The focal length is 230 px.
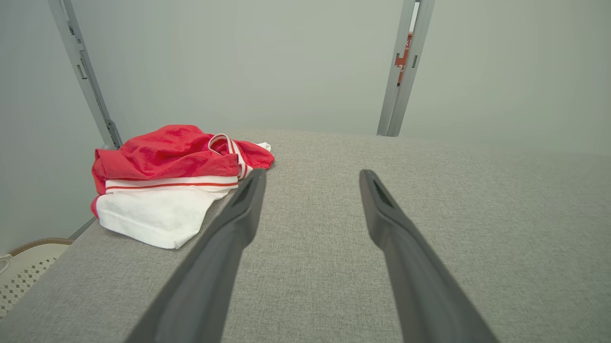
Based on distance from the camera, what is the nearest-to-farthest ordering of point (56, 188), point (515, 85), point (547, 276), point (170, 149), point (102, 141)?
point (547, 276), point (170, 149), point (56, 188), point (102, 141), point (515, 85)

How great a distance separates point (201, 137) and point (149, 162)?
3.21 inches

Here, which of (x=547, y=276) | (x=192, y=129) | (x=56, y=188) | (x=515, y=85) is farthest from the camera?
(x=515, y=85)

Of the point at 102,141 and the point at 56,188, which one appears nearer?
the point at 56,188

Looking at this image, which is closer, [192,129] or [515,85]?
[192,129]

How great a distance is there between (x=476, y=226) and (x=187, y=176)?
14.14 inches

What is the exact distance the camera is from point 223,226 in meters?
0.074

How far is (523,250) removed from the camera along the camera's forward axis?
236 mm

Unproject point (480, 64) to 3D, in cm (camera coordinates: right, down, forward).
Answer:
(51.4, -29.2, 66.5)

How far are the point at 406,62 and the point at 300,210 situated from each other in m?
0.617

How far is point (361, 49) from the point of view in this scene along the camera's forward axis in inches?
26.29

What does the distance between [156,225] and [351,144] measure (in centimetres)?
32.8

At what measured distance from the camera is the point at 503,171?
1.214ft

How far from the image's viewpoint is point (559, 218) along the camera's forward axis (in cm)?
27.6

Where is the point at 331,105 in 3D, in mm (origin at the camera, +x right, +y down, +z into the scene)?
(86, -192, 757)

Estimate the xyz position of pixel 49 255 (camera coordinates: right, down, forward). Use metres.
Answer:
(-0.563, 0.203, 0.479)

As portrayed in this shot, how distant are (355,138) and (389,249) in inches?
16.06

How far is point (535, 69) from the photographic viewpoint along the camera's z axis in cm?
65.8

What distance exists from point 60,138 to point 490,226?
84.2 centimetres

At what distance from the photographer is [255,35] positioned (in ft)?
2.176

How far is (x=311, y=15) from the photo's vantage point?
631 millimetres

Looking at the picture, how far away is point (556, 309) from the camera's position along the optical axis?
18.9cm

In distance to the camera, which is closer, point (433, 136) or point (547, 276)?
point (547, 276)
